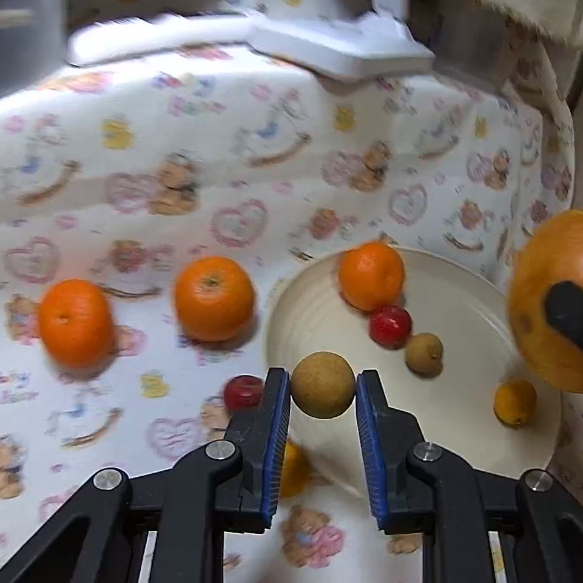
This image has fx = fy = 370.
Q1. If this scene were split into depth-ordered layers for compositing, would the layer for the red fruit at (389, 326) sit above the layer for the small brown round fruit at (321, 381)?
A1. No.

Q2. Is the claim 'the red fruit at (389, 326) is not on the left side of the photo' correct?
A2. Yes.

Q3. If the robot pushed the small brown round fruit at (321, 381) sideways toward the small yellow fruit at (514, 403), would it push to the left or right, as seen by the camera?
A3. Right.

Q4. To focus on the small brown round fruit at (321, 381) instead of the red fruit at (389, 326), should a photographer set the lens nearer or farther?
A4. Nearer.

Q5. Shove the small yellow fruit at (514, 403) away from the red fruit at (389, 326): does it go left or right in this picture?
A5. Right.

